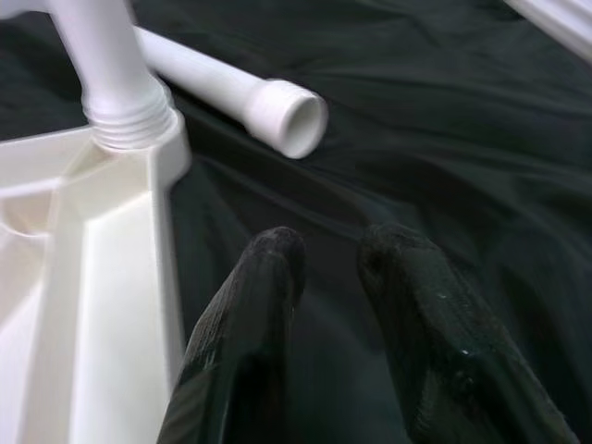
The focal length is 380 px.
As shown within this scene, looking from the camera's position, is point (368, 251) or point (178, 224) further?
point (178, 224)

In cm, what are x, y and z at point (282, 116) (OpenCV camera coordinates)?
(-1.2, -6.8, 24.0)

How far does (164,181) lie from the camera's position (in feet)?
0.77

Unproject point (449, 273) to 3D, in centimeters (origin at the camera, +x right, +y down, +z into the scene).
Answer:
(2.7, 0.9, 6.9)

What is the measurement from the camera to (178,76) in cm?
29.0

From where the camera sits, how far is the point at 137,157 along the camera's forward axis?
8.60 inches

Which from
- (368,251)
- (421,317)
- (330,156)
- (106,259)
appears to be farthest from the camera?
(330,156)

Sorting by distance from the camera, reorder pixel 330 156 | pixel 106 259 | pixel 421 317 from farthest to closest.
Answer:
1. pixel 330 156
2. pixel 106 259
3. pixel 421 317

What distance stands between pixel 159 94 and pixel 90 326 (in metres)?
0.13

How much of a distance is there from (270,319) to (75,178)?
0.20 m

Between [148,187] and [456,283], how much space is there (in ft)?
0.65

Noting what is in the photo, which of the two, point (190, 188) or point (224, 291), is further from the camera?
point (190, 188)

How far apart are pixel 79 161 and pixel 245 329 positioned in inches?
8.08

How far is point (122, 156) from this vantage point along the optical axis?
0.711ft

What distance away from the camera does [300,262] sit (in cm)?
8.8

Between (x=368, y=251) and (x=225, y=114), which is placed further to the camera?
(x=225, y=114)

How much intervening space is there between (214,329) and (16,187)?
0.21 metres

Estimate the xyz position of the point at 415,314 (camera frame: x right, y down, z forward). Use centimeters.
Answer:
(1.9, 1.6, 6.3)

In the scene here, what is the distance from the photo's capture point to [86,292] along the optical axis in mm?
187

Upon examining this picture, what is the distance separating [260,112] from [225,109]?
0.117ft

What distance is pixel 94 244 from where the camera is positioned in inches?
8.07

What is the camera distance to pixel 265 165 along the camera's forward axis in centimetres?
25.5

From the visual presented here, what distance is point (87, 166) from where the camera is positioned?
218 mm
